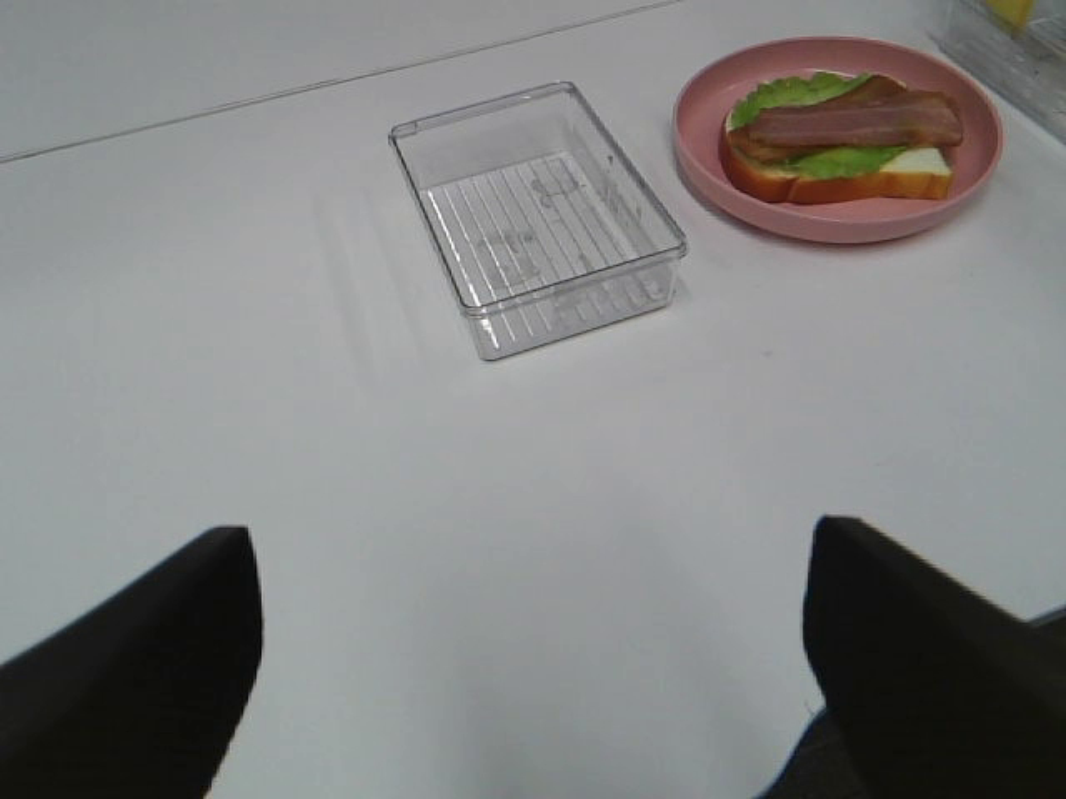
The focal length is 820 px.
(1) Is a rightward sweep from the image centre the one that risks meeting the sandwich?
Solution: Yes.
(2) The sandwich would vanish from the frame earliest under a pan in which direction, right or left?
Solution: Left.
